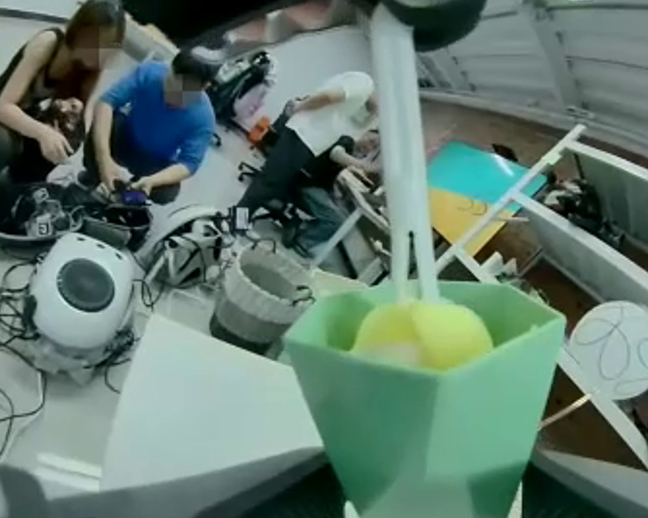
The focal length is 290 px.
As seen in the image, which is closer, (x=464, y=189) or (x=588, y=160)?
(x=588, y=160)

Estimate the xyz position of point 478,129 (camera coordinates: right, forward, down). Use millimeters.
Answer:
(1679, 3056, -1613)

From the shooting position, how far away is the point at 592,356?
9.37 inches

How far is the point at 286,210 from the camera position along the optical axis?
3036 mm

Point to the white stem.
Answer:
(398, 175)

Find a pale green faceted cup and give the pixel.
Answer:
(425,427)

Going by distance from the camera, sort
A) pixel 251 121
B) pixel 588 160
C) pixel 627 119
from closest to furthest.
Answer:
1. pixel 588 160
2. pixel 627 119
3. pixel 251 121

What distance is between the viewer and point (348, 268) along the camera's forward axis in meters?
3.340

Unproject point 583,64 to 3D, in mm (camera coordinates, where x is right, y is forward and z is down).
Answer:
(1953, 1665, -1810)

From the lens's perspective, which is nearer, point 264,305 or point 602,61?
point 264,305

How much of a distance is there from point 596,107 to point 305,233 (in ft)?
9.843

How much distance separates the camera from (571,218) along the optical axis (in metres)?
0.949

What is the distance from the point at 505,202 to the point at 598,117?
1.525 metres

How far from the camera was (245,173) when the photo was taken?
3597mm

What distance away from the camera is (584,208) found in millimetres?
971

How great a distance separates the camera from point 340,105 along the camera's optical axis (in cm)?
200.3

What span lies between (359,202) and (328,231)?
1.291 feet

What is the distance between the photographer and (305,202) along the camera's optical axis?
9.000 ft

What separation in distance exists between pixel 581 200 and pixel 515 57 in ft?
8.423
